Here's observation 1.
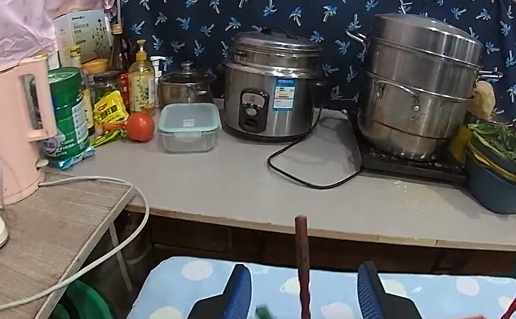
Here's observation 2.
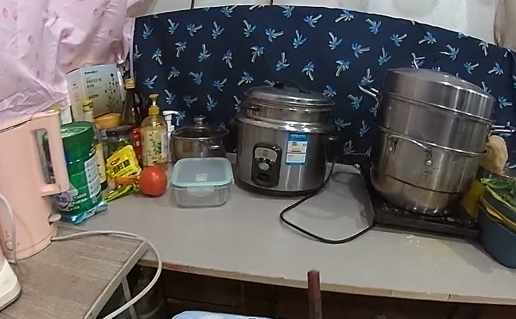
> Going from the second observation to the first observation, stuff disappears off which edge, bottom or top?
top
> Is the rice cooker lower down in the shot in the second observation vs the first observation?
yes
